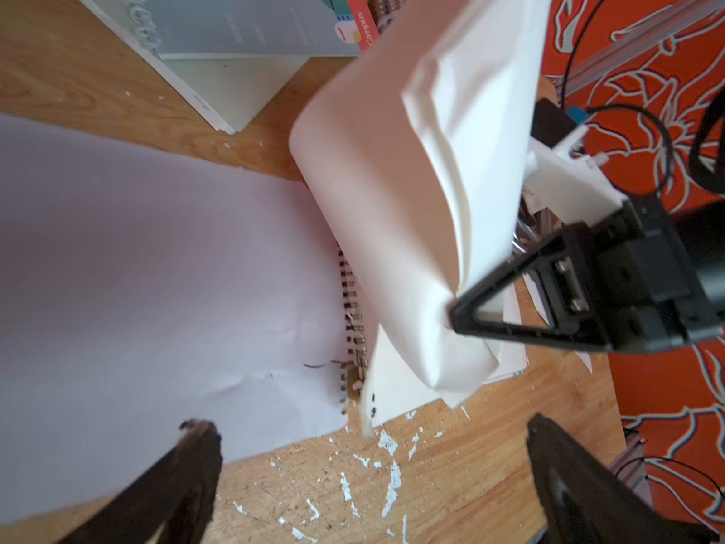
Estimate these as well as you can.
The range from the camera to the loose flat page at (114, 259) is 18.2 cm.
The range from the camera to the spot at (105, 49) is 19.6 cm.
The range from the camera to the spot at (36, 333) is 15.9 cm.
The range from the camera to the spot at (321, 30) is 29.9 cm.
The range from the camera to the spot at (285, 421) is 22.3 cm.
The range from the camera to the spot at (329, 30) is 30.5 cm.
